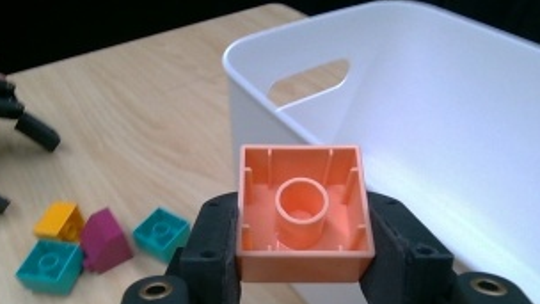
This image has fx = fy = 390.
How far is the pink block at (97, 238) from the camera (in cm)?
30.0
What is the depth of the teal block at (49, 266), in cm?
28.0
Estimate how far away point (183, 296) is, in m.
0.066
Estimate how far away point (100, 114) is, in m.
0.433
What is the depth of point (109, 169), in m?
0.370
